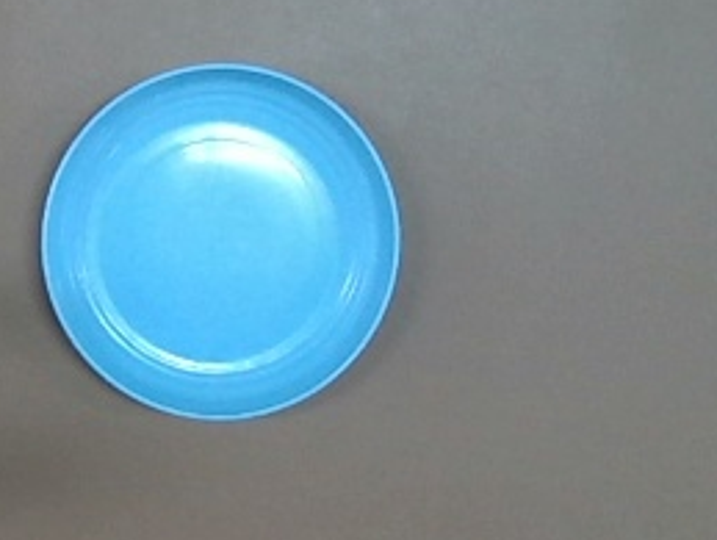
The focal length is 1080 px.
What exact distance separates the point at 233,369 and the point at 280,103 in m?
0.151

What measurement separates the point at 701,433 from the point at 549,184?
0.582ft

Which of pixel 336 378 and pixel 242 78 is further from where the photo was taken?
pixel 336 378

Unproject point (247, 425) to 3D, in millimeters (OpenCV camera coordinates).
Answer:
(-66, 91, 625)

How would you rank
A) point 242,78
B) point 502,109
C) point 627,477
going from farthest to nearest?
point 627,477, point 502,109, point 242,78

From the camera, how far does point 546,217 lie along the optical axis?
640mm

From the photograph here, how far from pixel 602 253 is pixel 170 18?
0.916ft

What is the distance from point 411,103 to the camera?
619 millimetres

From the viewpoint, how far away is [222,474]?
0.626 meters

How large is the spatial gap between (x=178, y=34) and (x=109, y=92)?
0.050 m

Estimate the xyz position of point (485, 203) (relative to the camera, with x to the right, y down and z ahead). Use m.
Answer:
(0.069, -0.037, 0.633)

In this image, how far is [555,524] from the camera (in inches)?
26.18

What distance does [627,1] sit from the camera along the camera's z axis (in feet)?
2.075

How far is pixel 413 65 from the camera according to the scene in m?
0.616

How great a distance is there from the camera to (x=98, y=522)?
0.616 m

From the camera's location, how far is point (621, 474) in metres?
0.668

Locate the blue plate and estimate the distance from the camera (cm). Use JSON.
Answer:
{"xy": [222, 242], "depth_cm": 60.4}

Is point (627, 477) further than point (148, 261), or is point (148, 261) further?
point (627, 477)
